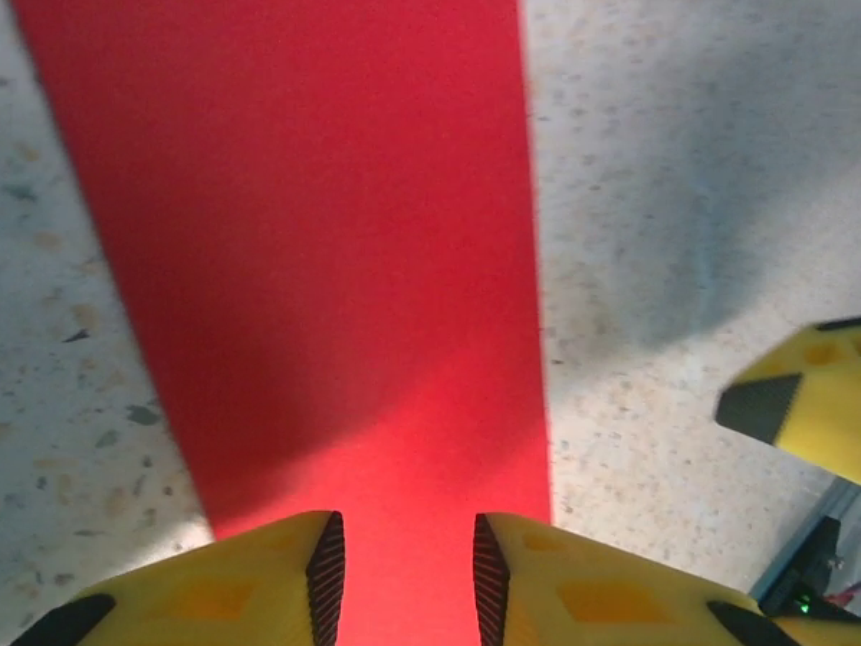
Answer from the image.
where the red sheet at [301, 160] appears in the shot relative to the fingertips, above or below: above
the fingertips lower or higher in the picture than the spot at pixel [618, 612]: higher
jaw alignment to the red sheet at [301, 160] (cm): left 1.9 / up 5.6
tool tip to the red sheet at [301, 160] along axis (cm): 3.1
